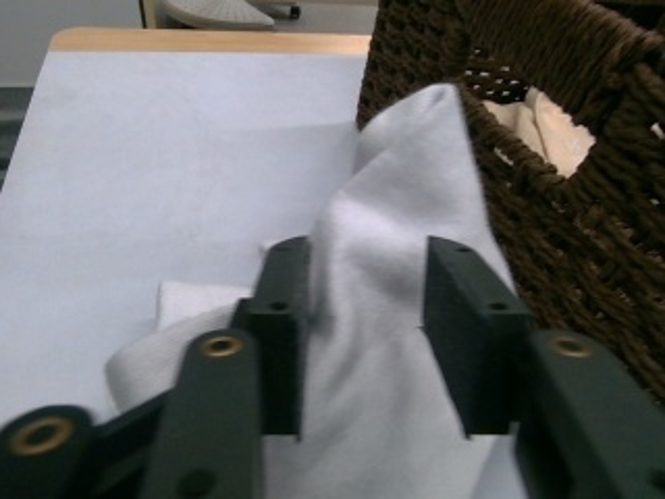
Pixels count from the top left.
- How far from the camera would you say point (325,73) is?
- About 361 mm
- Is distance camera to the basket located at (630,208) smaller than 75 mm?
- No
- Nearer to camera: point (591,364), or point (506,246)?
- Point (591,364)
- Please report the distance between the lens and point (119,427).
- About 63 mm
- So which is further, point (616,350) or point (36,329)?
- Point (36,329)
